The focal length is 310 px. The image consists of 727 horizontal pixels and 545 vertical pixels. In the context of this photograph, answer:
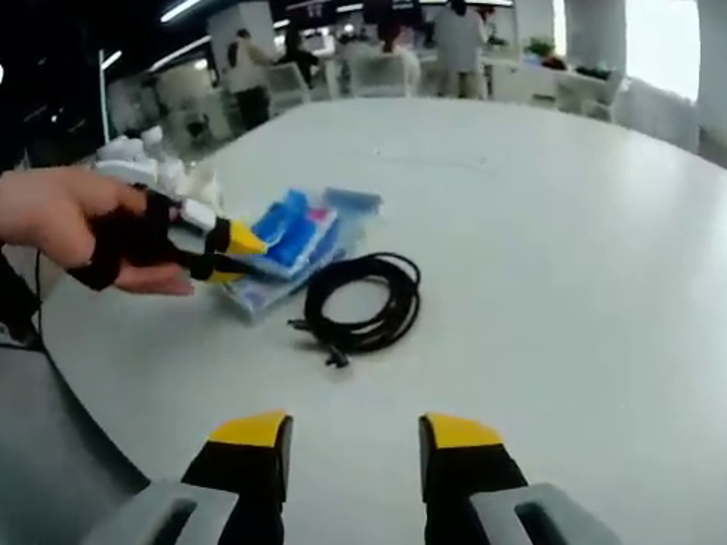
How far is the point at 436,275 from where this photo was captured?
0.306 m

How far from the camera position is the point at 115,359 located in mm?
259

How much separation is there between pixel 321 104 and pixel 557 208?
99.3cm

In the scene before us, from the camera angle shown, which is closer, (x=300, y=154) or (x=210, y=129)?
(x=300, y=154)

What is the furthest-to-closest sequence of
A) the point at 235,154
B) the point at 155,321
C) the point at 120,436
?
the point at 235,154
the point at 155,321
the point at 120,436

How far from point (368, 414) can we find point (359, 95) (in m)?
2.691

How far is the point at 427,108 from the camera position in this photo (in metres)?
0.828

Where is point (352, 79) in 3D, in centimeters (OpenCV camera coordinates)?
(-7.6, -166.6, 232.6)

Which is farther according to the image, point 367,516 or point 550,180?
point 550,180

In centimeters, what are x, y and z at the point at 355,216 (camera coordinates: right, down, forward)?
(-1.0, -6.8, 37.8)

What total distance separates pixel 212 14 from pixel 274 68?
1759mm

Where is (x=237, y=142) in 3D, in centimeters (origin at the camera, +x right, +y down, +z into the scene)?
(-37.0, -38.6, 81.5)

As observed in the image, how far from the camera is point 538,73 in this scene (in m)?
2.316

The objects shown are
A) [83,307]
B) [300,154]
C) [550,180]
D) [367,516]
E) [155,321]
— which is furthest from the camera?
[300,154]

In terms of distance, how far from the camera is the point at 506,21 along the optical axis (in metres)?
3.090

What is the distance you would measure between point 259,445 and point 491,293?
0.836ft

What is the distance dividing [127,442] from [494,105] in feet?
3.741

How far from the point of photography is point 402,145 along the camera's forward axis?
1.938 ft

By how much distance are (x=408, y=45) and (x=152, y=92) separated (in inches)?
145.17

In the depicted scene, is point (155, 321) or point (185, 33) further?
point (185, 33)

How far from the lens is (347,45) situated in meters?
2.729

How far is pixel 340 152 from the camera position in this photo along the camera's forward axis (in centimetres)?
60.0

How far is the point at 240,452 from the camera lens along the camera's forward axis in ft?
0.238
